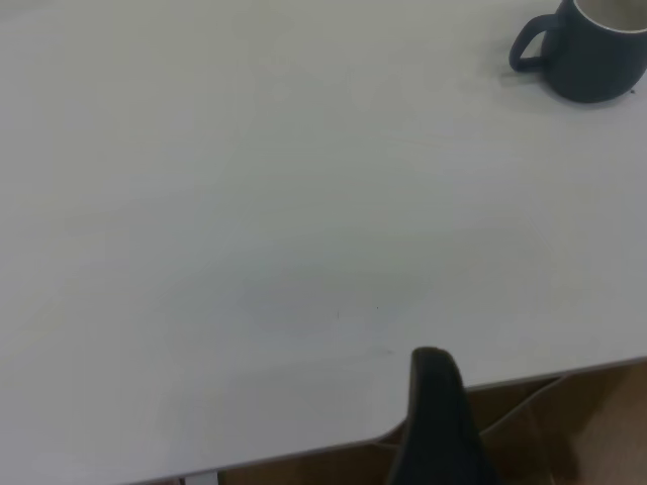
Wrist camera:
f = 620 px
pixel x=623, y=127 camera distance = 56.7 cm
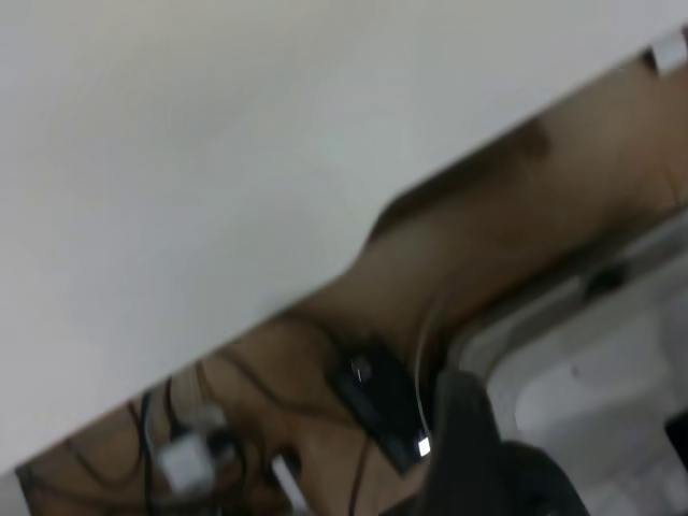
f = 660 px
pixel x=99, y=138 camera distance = 41.4 cm
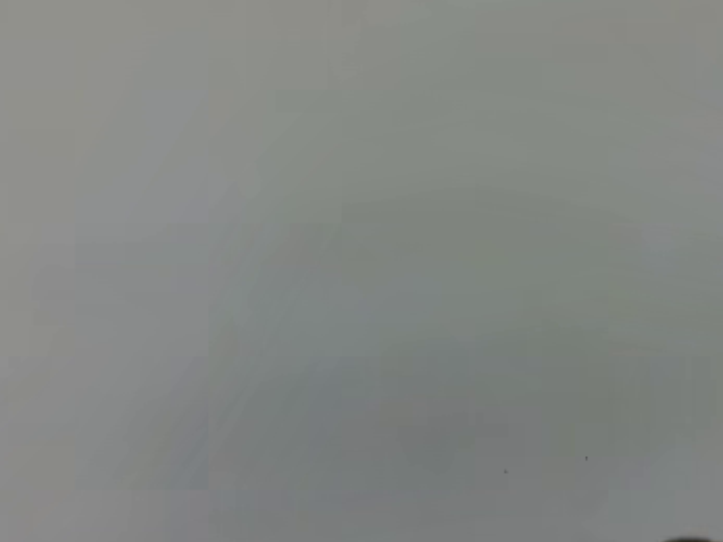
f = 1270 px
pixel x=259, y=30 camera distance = 59.8 cm
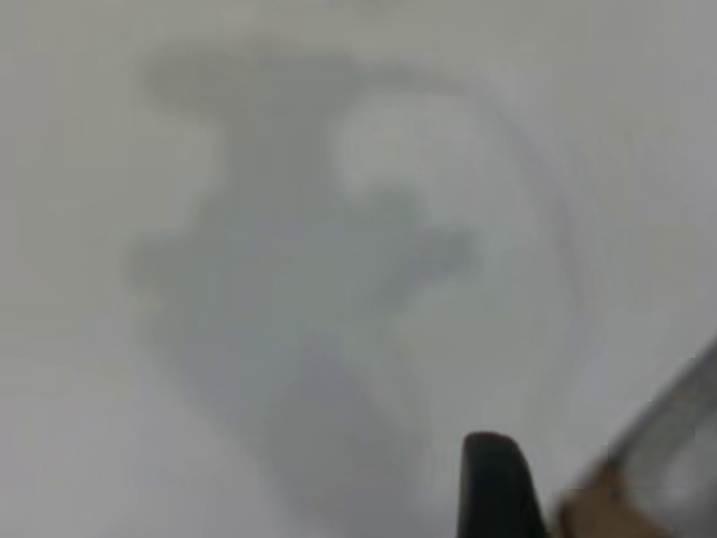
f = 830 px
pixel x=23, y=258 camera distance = 40.0 cm
